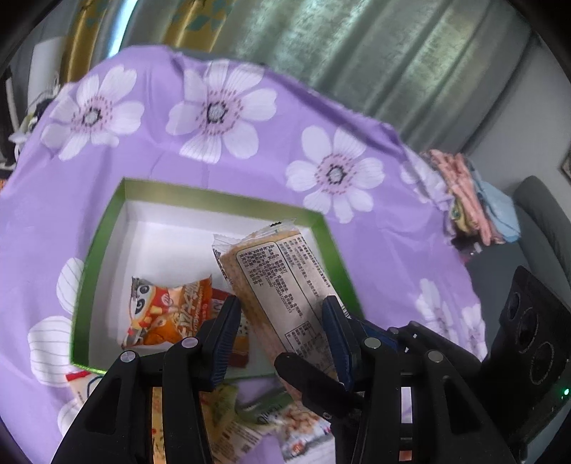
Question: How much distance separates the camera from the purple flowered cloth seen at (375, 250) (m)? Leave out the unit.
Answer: 0.425

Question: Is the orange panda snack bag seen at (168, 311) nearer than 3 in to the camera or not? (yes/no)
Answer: no

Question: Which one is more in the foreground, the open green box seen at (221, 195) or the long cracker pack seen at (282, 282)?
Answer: long cracker pack

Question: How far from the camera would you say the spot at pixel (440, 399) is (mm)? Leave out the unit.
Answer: 41

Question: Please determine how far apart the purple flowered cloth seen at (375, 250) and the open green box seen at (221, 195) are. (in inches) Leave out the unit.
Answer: 12.8

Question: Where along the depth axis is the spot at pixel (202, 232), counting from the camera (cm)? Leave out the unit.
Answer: 28.0

